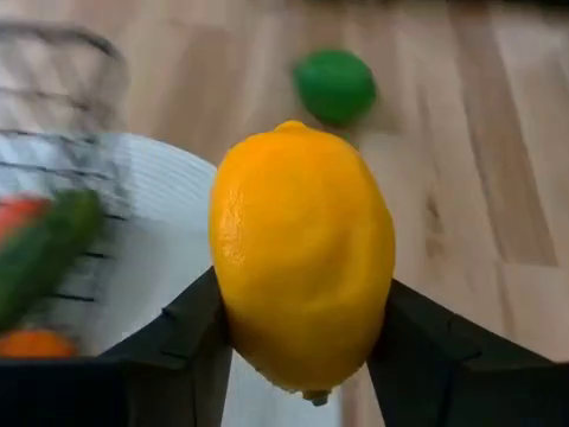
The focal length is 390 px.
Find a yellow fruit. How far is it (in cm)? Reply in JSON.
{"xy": [302, 224], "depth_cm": 7.7}
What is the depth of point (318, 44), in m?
0.364
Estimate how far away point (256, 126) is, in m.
0.311
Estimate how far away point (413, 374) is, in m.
0.074
